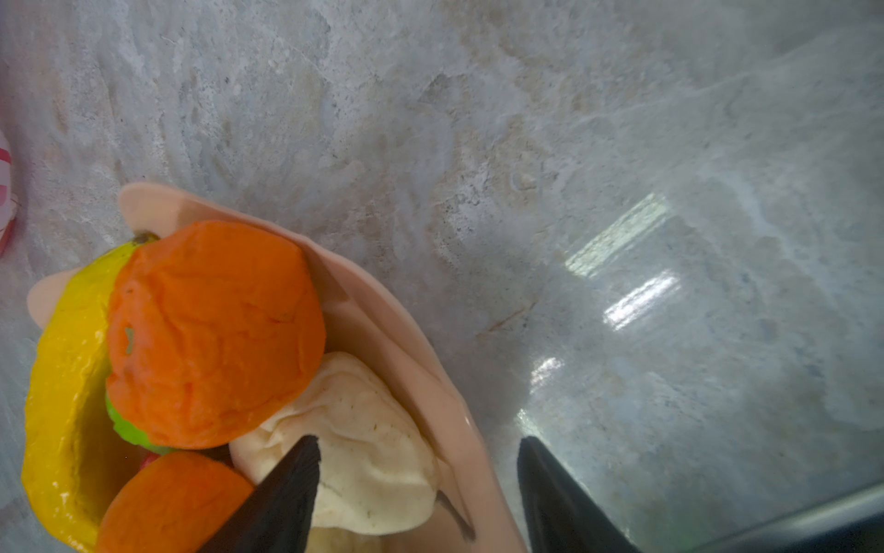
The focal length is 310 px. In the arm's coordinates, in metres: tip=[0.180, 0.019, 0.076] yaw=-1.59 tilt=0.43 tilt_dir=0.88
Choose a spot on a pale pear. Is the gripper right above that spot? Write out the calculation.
Pale pear: pixel (373, 460)
Going straight down, the gripper lands at: (460, 357)
Error right in the picture ≈ -0.021 m
Error up in the picture ≈ -0.016 m
Picture right, in the arm's axes = (cos(yaw), sin(yaw)) = (cos(-1.59), sin(-1.59)) = (-0.019, -1.000)
Picture up, in the arm's axes = (-sin(yaw), cos(yaw)) = (1.000, -0.019)
Move = error right * picture right + error up * picture up = -0.021 * (-0.019, -1.000) + (-0.016) * (1.000, -0.019) = (-0.016, 0.021) m
Goal = tip + move = (0.180, 0.019) + (-0.016, 0.021) = (0.164, 0.040) m
Distance to move = sqrt((-0.016)^2 + 0.021^2) = 0.026 m
Lined up (within 0.02 m)? 0.026 >= 0.02, so no
